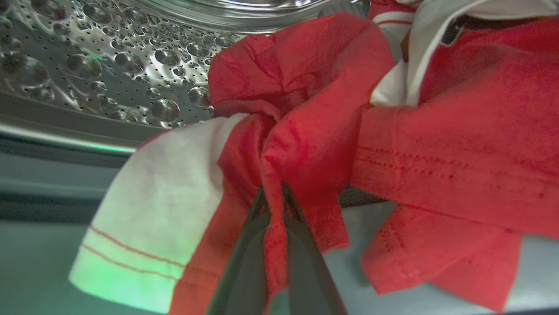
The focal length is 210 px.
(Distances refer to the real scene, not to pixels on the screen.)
Going straight from point (152, 14) to point (224, 19) covers 90 millimetres.
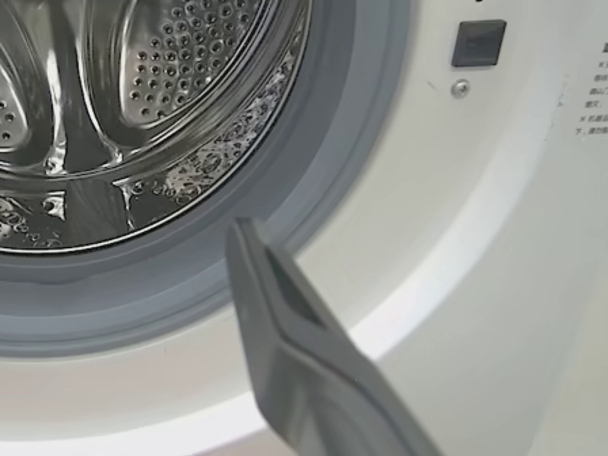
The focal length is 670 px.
Going straight from point (555, 335) to point (565, 192) covers 98 millimetres.
